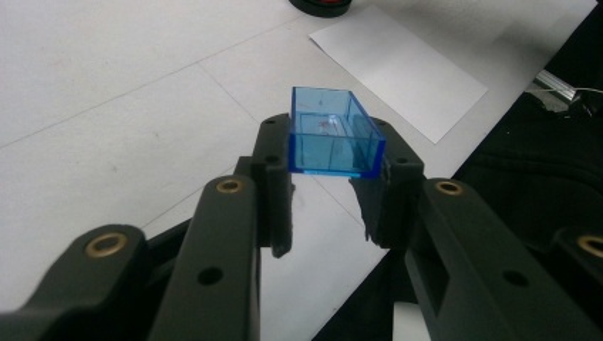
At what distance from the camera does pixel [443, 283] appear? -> 0.076m
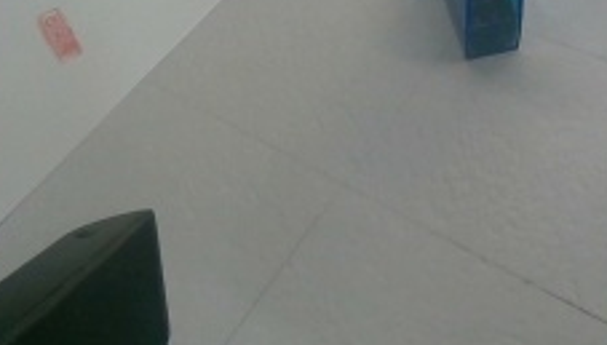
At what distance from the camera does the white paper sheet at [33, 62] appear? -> 0.271m
